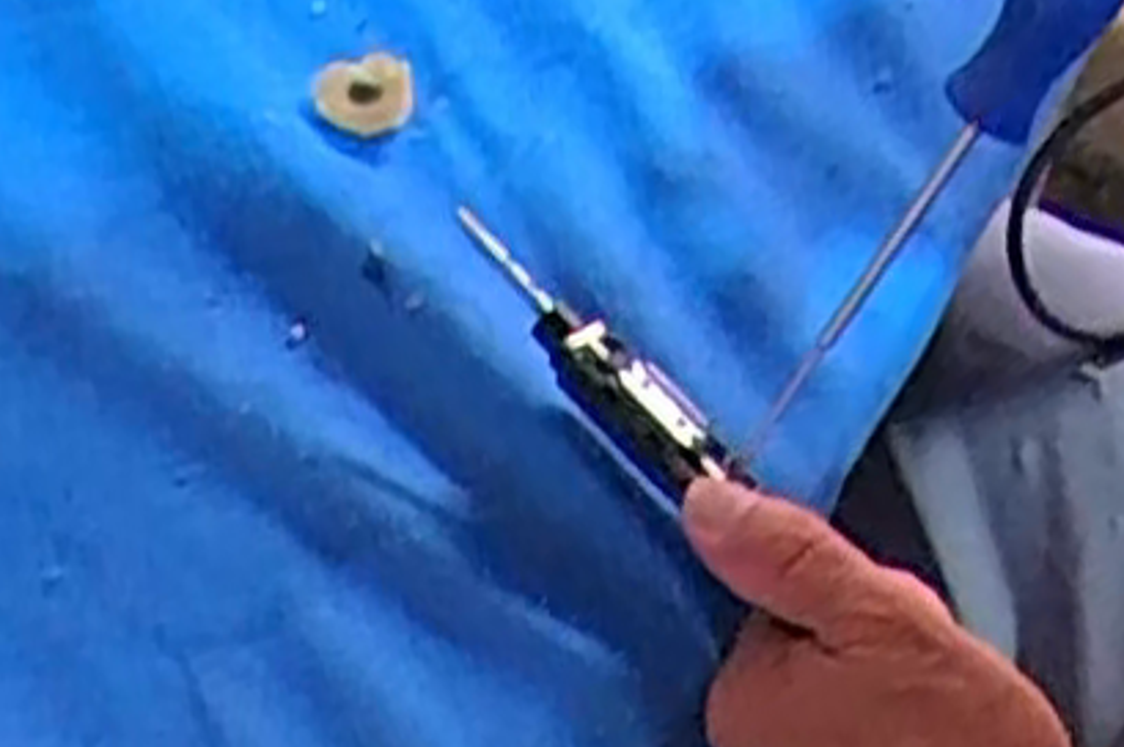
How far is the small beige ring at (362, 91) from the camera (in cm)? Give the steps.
Edges: (310, 96), (415, 96)
Real span ≈ 2.7 cm
Apparent span = 415 - 310 = 105 px
Focal length ≈ 1950 px
Depth = focal length × real span / apparent span = 1950 × 2.7 / 105 = 50.1 cm
